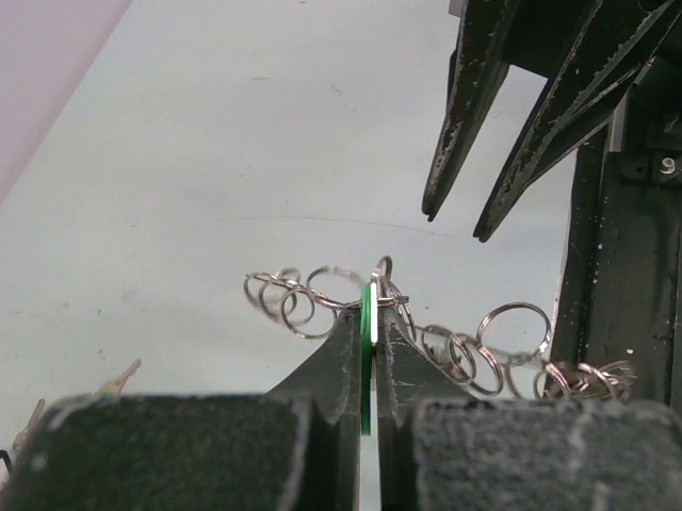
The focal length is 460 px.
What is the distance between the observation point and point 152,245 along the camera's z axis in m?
0.53

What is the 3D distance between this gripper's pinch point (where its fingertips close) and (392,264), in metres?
0.28

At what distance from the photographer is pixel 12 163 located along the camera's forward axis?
0.65 m

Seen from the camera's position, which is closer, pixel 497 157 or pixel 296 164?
pixel 497 157

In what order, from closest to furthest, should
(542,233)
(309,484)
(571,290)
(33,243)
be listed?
1. (309,484)
2. (571,290)
3. (542,233)
4. (33,243)

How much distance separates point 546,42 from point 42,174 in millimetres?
676

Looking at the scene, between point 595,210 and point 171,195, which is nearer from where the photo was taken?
point 595,210

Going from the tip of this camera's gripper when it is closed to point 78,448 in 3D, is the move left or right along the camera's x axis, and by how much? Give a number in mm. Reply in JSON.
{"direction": "left", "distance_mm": 29}

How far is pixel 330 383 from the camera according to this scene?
83 millimetres

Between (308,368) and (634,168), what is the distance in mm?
403

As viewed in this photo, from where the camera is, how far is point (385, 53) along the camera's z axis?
54.8cm

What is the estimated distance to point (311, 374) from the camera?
0.09 meters

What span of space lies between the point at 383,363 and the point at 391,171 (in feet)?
1.30

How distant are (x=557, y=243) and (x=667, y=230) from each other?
8.7cm

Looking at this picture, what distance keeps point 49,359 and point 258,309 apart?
242 mm

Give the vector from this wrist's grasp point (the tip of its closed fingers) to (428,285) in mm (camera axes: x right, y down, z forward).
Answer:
(69, 8, 260)

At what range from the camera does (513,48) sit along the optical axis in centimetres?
16.8

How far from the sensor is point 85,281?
53.9cm

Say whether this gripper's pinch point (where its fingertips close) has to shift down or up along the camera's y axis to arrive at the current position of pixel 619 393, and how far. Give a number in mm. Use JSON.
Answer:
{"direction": "down", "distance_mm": 84}

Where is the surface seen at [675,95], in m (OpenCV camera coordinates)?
(0.287, -0.138, 0.370)

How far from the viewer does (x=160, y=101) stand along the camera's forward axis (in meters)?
0.64

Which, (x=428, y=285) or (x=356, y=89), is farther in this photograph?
(x=356, y=89)

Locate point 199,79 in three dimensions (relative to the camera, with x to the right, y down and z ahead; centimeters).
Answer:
(-18.8, -23.7, 63.1)

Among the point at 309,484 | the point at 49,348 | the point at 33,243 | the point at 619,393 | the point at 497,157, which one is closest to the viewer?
the point at 309,484

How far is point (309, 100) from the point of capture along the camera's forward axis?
21.75 inches

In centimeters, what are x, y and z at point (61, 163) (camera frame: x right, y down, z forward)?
(-37.3, -12.3, 64.2)
